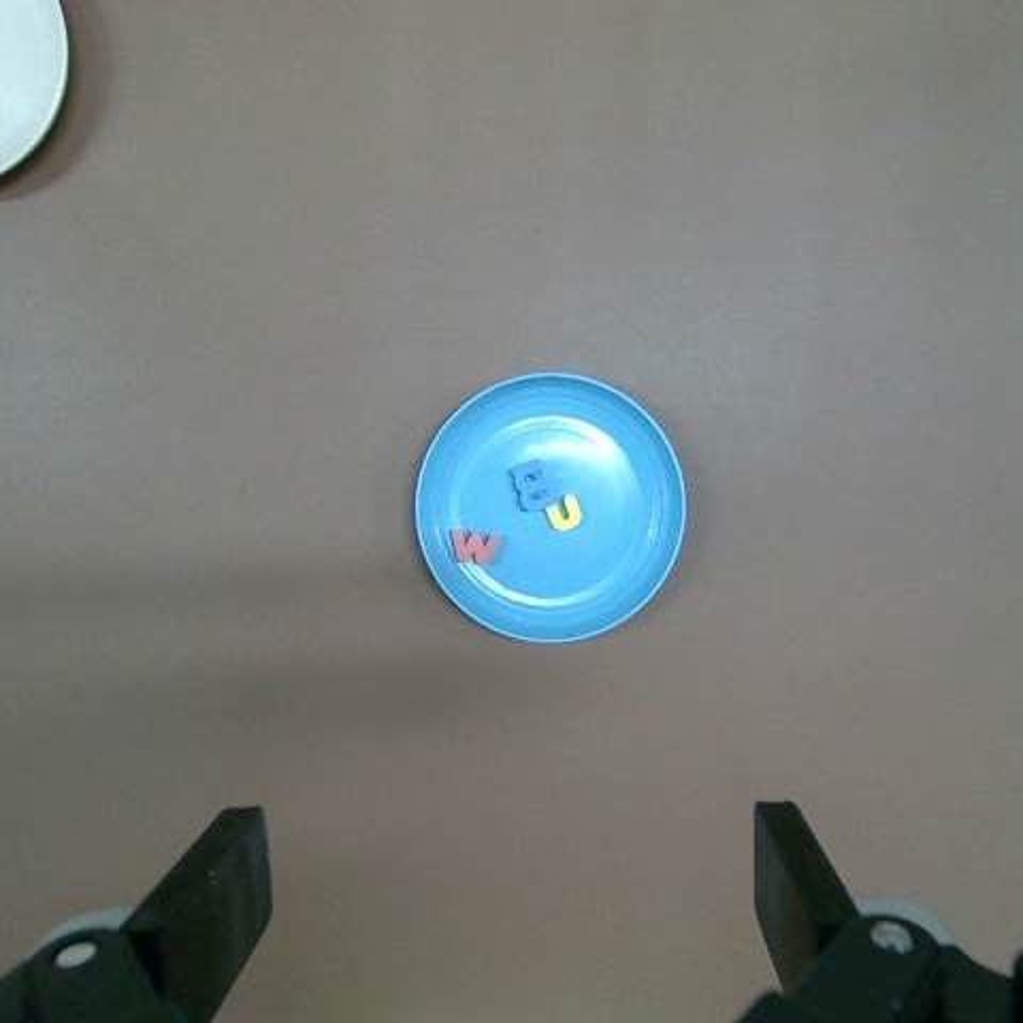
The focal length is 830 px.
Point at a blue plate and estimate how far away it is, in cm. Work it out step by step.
Location: (550, 491)
Endpoints: (456, 603), (644, 414)
Size in the image = √((644 - 456)² + (603 - 414)²) = 267 px
True size ≈ 19.6 cm
Depth = focal length × true size / size in the image = 830 × 19.6 / 267 = 60.9 cm
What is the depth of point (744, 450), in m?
0.630
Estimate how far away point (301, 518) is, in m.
0.620
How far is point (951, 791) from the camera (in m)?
0.660
